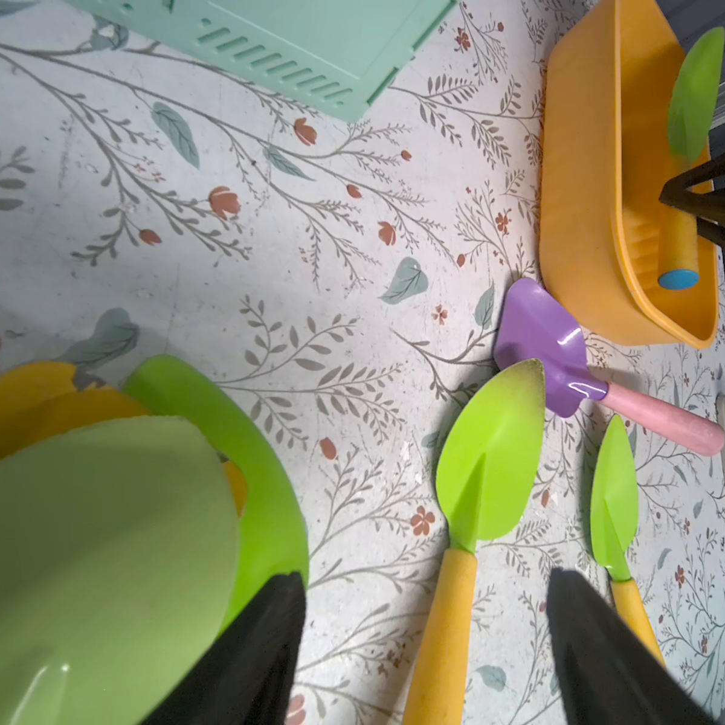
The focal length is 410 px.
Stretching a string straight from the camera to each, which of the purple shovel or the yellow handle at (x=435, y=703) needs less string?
the yellow handle
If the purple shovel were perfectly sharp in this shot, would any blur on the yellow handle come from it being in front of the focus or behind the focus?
in front of the focus
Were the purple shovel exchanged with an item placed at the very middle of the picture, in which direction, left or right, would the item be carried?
right
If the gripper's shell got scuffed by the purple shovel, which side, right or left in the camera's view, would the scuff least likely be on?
left
